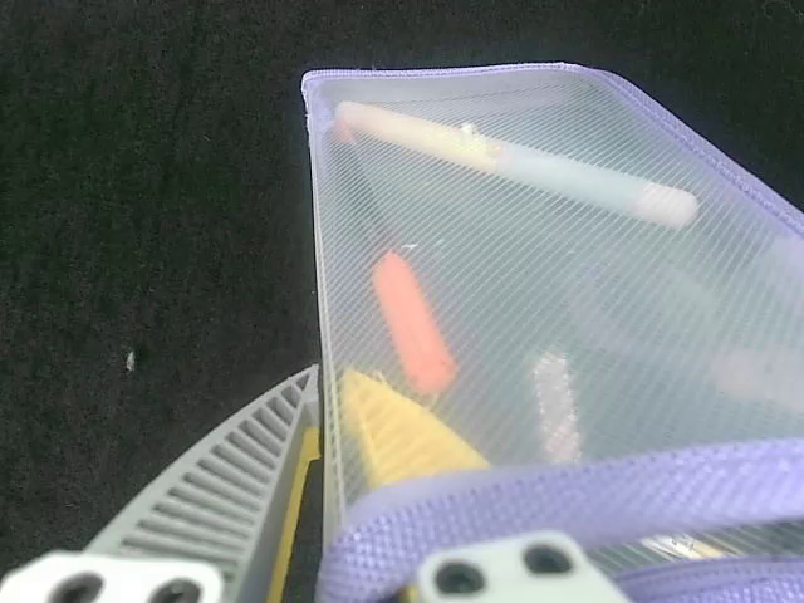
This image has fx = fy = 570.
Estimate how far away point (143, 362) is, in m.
0.311
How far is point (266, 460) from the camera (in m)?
0.078
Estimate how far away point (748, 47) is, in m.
0.322
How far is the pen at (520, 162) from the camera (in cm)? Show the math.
Real span ≈ 14.9 cm
Opposite edges: (336, 106), (695, 215)
Span in pixels = √((695 − 336)² + (215 − 106)²) = 375 px
Depth = focal length × real span / span in pixels = 570 × 14.9 / 375 = 22.6 cm
